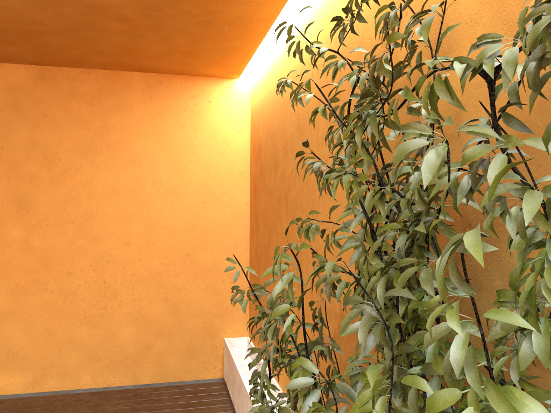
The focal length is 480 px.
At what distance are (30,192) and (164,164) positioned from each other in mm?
1218

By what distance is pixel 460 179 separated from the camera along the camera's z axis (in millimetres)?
1405

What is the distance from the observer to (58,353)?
4430mm

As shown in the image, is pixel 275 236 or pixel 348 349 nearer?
pixel 348 349

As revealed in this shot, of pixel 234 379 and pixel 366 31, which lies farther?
pixel 234 379

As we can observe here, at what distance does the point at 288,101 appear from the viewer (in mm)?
3341

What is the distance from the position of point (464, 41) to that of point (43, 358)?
446cm

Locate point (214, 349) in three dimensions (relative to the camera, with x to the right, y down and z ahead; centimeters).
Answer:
(-60, 143, 476)

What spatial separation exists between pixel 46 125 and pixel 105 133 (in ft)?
1.71

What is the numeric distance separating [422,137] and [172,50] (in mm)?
3388

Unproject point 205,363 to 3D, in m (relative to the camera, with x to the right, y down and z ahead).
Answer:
(-0.70, 1.56, 4.74)

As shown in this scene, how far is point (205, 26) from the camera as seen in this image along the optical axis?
3.32 metres

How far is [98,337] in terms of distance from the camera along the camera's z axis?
4.51 m

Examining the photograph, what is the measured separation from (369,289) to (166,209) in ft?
12.4

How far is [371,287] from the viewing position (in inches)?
41.5

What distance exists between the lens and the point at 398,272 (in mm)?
1019

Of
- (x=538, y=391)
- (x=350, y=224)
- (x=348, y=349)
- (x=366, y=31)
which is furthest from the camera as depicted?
(x=348, y=349)

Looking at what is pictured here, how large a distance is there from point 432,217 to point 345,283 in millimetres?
415

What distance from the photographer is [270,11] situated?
9.98ft

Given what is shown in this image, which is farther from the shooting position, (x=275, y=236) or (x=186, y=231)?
(x=186, y=231)

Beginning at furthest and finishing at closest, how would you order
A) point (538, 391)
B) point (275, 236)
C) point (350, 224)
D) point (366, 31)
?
1. point (275, 236)
2. point (366, 31)
3. point (350, 224)
4. point (538, 391)

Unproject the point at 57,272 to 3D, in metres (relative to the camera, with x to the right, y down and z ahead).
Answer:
(-2.02, 0.62, 4.42)

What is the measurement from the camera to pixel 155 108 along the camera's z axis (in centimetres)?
459
